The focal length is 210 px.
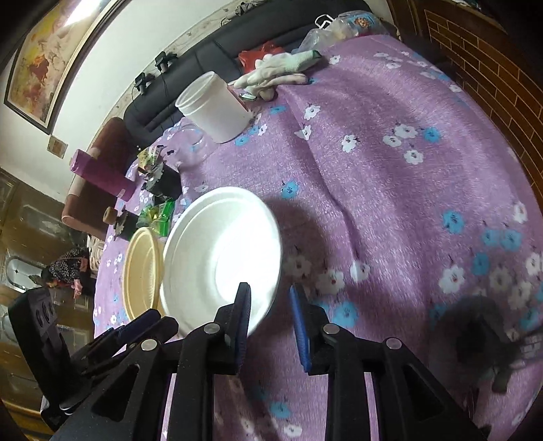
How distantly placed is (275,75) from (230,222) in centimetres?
27.0

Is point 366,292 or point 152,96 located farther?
point 152,96

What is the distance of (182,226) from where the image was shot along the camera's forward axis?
220 millimetres

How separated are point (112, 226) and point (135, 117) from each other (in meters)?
1.15

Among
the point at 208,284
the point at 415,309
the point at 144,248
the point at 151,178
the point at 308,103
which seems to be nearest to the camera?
the point at 415,309

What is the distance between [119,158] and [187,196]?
1530mm

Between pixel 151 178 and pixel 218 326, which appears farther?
pixel 151 178

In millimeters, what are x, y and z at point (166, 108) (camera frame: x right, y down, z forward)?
(-677, -838, 1089)

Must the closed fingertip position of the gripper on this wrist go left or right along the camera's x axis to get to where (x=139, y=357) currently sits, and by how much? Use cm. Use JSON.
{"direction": "left", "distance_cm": 4.7}

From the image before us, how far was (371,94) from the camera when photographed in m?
0.20

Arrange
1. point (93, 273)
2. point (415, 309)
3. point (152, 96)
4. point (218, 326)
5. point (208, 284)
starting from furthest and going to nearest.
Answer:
1. point (93, 273)
2. point (152, 96)
3. point (208, 284)
4. point (415, 309)
5. point (218, 326)

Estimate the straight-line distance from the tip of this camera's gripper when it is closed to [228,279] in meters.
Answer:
0.09

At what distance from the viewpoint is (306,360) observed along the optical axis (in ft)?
0.23

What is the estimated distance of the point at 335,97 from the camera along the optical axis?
222 millimetres

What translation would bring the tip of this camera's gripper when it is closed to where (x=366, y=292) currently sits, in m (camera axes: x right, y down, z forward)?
(0.075, 0.009, 0.016)

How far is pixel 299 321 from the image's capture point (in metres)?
0.09

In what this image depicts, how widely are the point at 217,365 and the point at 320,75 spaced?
1.234 feet

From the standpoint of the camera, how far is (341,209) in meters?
0.18

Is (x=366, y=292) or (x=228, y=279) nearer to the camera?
(x=366, y=292)

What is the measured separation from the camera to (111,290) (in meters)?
0.38

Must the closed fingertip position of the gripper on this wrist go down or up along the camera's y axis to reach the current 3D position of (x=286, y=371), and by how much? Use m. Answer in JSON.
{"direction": "down", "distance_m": 0.089}

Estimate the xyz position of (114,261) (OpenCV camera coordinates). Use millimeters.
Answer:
(-382, 67, 415)

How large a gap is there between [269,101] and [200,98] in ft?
0.39

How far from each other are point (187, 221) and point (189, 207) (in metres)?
0.01

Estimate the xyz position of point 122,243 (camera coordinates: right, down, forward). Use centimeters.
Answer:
(-35.3, 2.3, 41.7)

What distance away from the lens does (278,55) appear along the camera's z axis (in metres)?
0.28

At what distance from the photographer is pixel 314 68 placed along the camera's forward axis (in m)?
0.27
